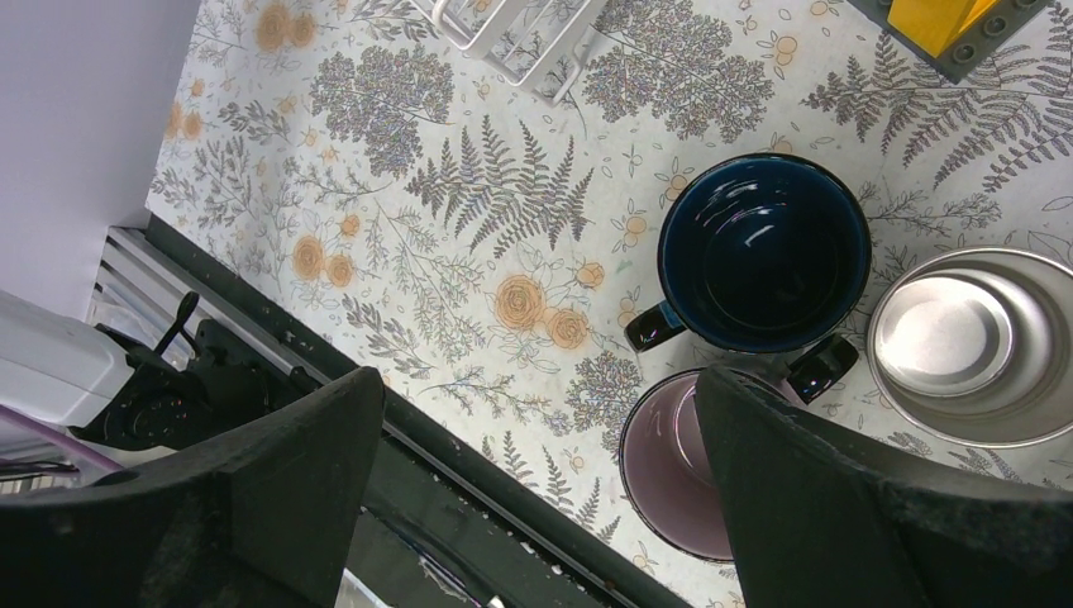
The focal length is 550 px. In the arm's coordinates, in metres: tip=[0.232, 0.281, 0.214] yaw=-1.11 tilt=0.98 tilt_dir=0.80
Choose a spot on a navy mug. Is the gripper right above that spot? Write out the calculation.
Navy mug: pixel (766, 253)
Where the gripper would land: (695, 345)
Gap right in the image ~ 0.041 m
Gap up in the image ~ 0.052 m
Image right, in the arm's axes = (cos(yaw), sin(yaw)) = (cos(-1.11), sin(-1.11)) = (0.445, -0.896)
Image up, in the arm's axes = (-sin(yaw), cos(yaw)) = (0.896, 0.445)
Move = gap right * image right + gap up * image up = 0.041 * (0.445, -0.896) + 0.052 * (0.896, 0.445) = (0.065, -0.014) m
Goal = tip + move = (0.232, 0.281) + (0.065, -0.014) = (0.297, 0.267) m
Length of the move = sqrt(0.065**2 + (-0.014)**2) = 0.066 m
Lined up (within 0.02 m)? 0.066 >= 0.02, so no
